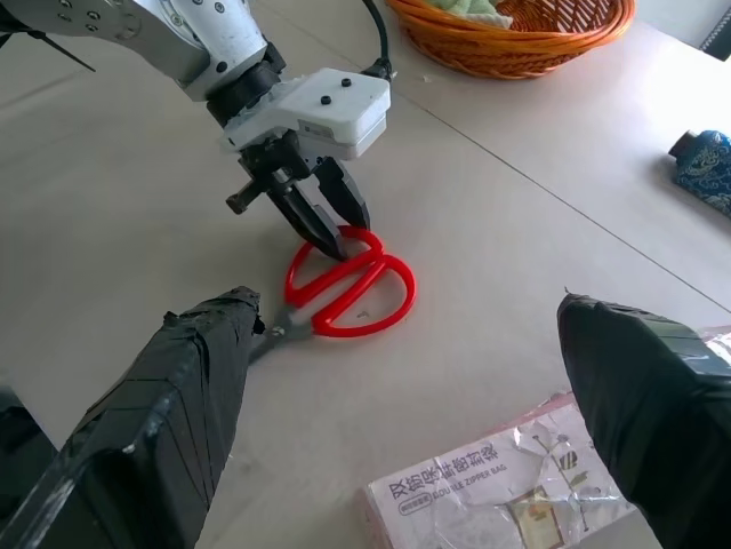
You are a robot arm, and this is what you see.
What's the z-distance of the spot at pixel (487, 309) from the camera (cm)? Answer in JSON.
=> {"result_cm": 31.3}
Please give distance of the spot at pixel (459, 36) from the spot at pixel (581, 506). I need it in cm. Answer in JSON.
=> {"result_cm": 37.4}
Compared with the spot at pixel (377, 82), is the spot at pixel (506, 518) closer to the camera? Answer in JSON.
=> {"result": true}
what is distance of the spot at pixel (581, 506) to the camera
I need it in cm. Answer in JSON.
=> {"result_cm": 21.0}
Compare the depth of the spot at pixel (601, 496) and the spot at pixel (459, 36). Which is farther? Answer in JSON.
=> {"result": "spot at pixel (459, 36)"}
